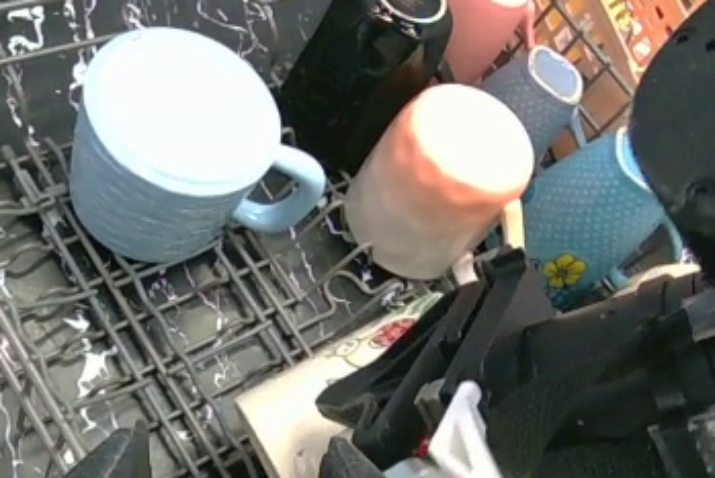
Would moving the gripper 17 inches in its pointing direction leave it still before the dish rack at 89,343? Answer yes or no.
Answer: no
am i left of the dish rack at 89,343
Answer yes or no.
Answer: no
